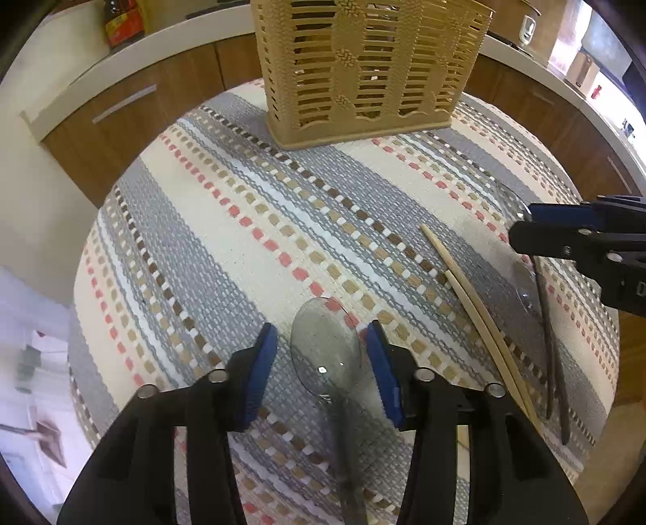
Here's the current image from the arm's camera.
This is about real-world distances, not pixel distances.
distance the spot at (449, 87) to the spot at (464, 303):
7.4 inches.
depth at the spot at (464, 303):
5.2 inches.
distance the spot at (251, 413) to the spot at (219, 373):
0.7 inches.
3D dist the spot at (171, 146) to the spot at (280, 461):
10.5 inches.
